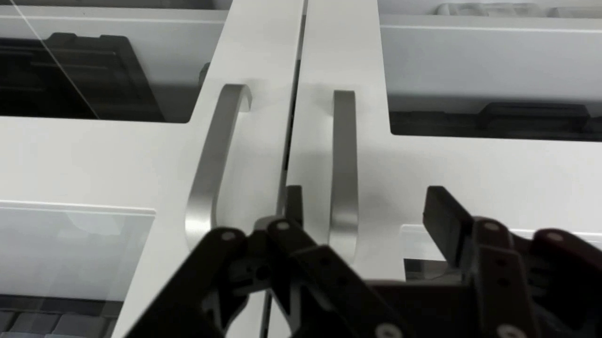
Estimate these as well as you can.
Tell me how far into the scene the matching grey handle located at (212,165) sits, measured from the camera. Measure in cm. Answer in JSON.

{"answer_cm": 17.9}

I'd like the distance from the camera to the spot at pixel (501,272). Measure in cm. Answer in JSON.

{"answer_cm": 9.2}

How far from the camera would you say the spot at pixel (537,131) is, in cm? Answer in JSON.

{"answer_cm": 42.1}

Straight-line distance, the slim grey metal handle located at (344,169) to the matching grey handle located at (212,165), in cm? Answer in JSON.

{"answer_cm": 6.8}

is the camera less than 30cm away from the spot at pixel (154,229)
Answer in JSON.

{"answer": true}

